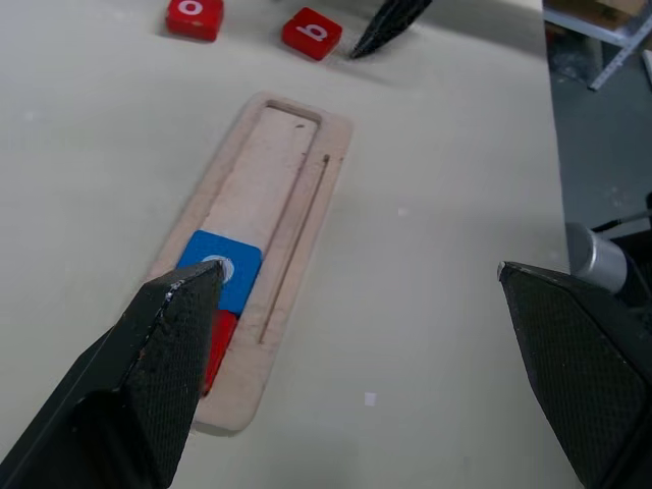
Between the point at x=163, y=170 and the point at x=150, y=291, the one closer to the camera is the point at x=150, y=291.
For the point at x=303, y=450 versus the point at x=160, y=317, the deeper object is the point at x=303, y=450.
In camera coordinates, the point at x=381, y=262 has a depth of 0.19 m.
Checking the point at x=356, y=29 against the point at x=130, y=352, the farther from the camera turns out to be the point at x=356, y=29.
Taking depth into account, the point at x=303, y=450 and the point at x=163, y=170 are 0.14 m apart.
